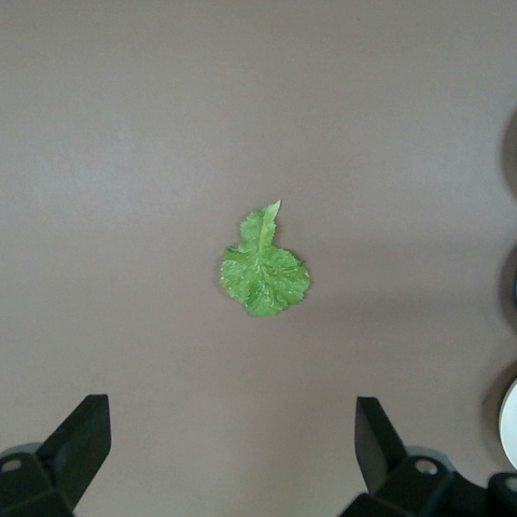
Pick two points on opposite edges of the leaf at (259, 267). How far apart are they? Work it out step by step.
Physical span ≈ 14.2 cm
Edges: (242, 223), (278, 312)
Apparent span = √((278 - 242)² + (312 - 223)²) = 96 px
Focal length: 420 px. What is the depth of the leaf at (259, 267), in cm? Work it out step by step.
Distance = focal length · physical span / apparent span = 420 · 14.2 / 96 = 62.1 cm
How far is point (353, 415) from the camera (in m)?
0.656
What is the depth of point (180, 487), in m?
0.671
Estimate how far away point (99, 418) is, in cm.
14.3
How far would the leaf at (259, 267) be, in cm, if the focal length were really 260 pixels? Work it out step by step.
Distance = focal length · physical span / apparent span = 260 · 14.2 / 96 = 38.5 cm
